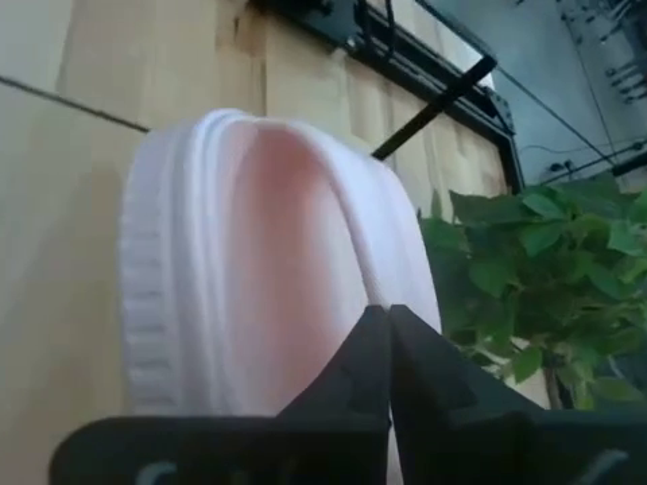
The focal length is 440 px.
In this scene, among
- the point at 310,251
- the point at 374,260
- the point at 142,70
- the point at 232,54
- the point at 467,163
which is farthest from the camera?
the point at 467,163

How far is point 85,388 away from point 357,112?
1.096 ft

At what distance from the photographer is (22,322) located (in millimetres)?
209

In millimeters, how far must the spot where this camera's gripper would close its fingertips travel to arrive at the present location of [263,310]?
47

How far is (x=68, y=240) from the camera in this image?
23.3 cm

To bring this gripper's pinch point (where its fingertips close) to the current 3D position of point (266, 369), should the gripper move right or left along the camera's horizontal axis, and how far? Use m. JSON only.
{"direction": "left", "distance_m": 0.033}

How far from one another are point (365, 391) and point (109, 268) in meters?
0.215

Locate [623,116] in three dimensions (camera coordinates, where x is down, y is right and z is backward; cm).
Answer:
(-115.2, 274.1, -383.9)

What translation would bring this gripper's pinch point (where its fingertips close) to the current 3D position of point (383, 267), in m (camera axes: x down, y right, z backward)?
(-0.012, 0.001, -0.015)

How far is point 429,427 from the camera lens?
2.66 inches

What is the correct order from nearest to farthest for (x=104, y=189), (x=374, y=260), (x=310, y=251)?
(x=374, y=260), (x=310, y=251), (x=104, y=189)

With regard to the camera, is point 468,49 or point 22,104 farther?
point 468,49

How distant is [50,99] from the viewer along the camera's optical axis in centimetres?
25.4

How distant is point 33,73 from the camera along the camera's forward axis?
0.828ft

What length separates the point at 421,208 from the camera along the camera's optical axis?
451 millimetres

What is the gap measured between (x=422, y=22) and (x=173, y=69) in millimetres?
417

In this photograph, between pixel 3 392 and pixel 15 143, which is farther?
pixel 15 143

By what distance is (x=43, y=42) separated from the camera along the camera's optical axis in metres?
0.263

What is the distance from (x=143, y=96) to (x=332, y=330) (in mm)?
227

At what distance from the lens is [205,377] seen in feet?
0.374

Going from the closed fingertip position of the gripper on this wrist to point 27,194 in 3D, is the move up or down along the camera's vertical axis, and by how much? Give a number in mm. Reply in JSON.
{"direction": "up", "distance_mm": 44}

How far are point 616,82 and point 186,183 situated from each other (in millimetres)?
4965

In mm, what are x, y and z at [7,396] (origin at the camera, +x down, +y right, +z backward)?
(67, -138, -196)

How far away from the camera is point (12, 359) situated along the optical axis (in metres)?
0.202

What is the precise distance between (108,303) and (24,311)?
3.6cm

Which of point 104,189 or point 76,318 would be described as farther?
point 104,189

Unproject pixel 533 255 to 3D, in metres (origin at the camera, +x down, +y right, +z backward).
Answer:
(0.008, 0.139, -0.283)
